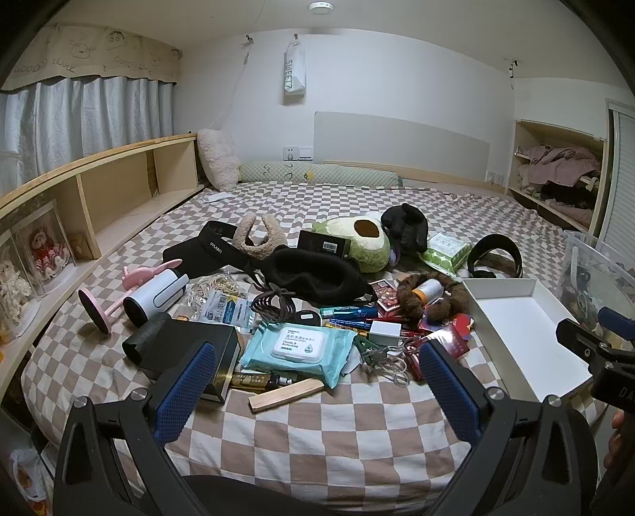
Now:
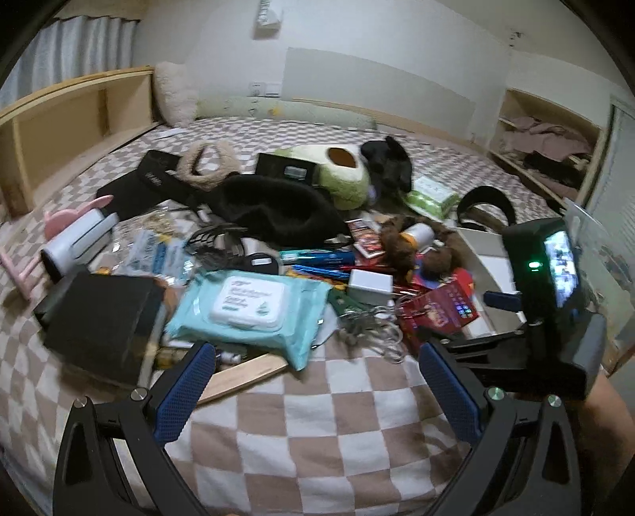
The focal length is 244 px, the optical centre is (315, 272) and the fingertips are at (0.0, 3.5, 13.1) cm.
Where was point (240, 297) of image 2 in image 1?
[292, 341]
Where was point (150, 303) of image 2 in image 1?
[230, 343]
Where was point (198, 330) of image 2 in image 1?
[263, 362]
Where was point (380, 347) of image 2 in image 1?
[391, 375]
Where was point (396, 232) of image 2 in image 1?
[409, 290]
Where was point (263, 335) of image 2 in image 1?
[308, 365]
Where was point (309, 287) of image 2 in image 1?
[341, 335]
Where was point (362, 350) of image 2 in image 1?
[377, 377]
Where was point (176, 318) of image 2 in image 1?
[246, 354]
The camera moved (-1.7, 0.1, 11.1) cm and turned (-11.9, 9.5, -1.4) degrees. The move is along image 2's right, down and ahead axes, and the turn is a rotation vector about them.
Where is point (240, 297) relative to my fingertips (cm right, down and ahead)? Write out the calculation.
Match in image 1: (292, 341)
Lens distortion: too large to triangulate
Depth: about 22.4 cm
Right of the camera: about -7.1 cm
Down from the camera: about 2.4 cm
Offset = (right, down, depth) - fingertips = (-7.1, 2.4, 22.4) - (0.0, 3.5, 13.1) = (-7.1, -1.1, 9.3) cm
Between the fingers? no
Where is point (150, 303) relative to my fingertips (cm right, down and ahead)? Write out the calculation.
Match in image 1: (230, 343)
Lens distortion: too large to triangulate
Depth: about 17.5 cm
Right of the camera: about -14.2 cm
Down from the camera: about 2.6 cm
Offset = (right, down, depth) - fingertips = (-14.2, 2.6, 17.5) - (0.0, 3.5, 13.1) = (-14.2, -0.9, 4.4) cm
Between the fingers? no
